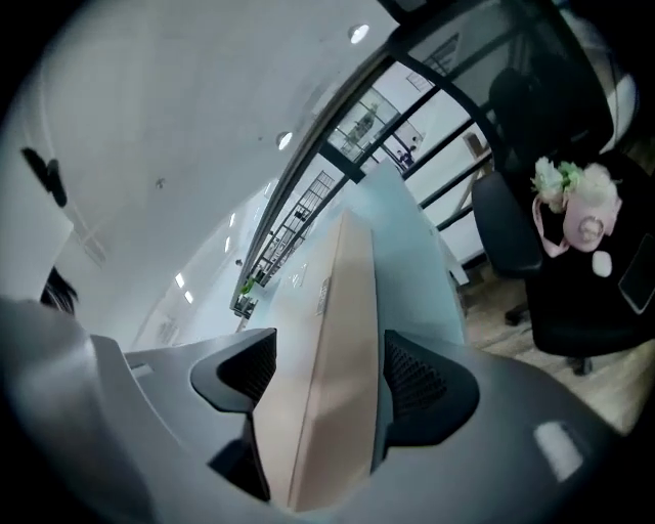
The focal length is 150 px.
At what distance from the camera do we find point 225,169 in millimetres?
2990

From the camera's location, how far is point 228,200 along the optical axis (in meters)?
3.276

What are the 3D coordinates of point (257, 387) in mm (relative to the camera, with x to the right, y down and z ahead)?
(-47, 87, 80)

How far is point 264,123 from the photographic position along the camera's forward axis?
321.6 centimetres

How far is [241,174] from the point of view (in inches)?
136.49

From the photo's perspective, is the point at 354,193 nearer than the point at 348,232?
No

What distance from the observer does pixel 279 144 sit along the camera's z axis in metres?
3.240

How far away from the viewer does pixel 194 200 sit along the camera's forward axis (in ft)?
8.056

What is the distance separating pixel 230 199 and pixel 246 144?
5.065ft

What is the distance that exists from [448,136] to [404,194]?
49.3 cm

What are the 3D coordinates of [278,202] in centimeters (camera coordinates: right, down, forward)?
(-25.0, -27.8, 74.3)

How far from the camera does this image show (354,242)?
19.4cm

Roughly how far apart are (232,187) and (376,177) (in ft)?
13.585

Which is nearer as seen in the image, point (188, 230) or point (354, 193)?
point (354, 193)

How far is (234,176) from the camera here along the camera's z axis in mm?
3309

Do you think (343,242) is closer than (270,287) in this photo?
Yes

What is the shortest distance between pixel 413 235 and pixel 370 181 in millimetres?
320

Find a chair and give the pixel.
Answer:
[510,230]
